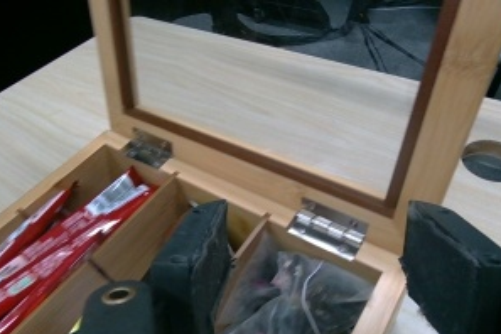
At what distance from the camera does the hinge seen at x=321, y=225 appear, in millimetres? 195 mm
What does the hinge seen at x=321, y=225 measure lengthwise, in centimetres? 3.8 cm
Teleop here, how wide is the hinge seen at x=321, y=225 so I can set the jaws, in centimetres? 1.9 cm
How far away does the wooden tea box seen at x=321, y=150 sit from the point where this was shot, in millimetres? 336 mm
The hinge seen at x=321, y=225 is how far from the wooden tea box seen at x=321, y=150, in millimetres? 153 mm
